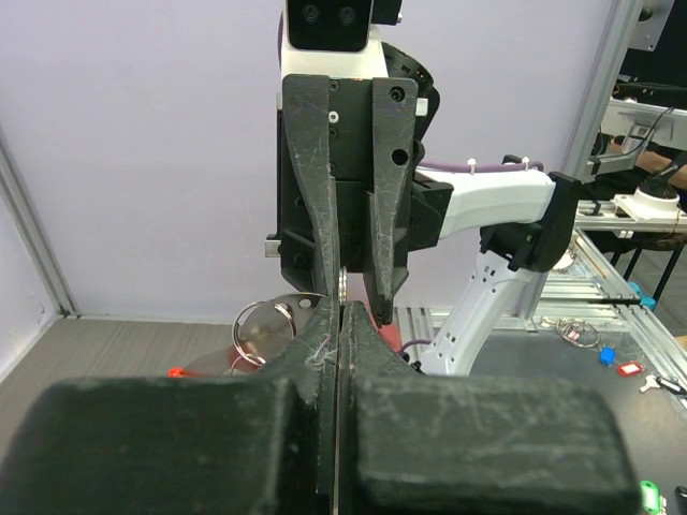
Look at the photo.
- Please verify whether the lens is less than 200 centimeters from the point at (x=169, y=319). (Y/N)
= Y
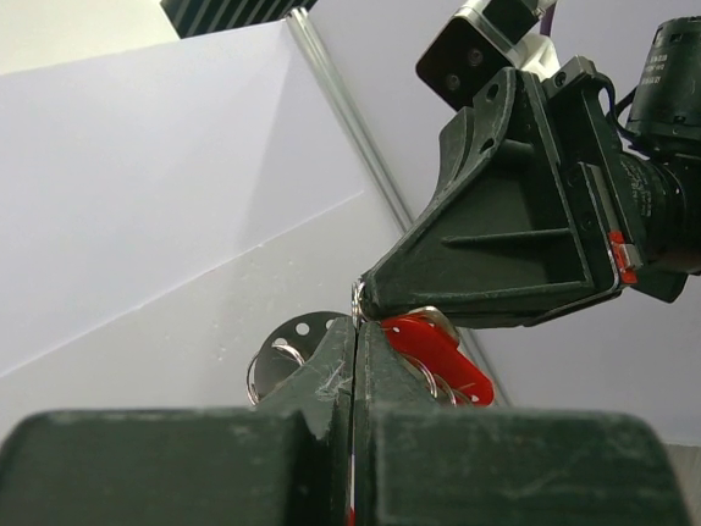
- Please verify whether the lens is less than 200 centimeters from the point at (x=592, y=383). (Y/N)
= Y
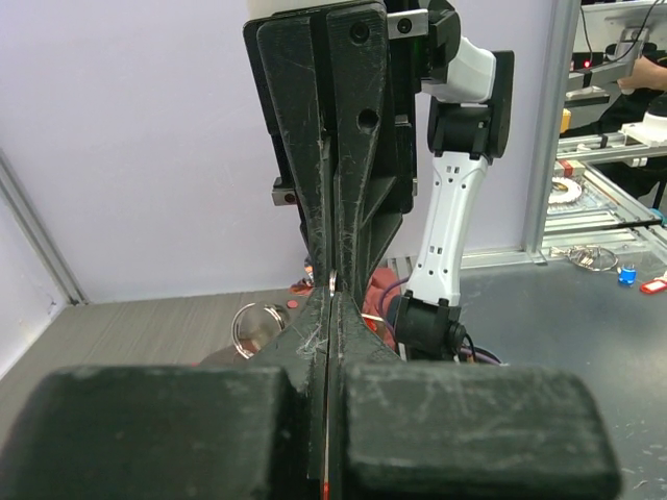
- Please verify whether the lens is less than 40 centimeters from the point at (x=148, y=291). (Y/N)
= N
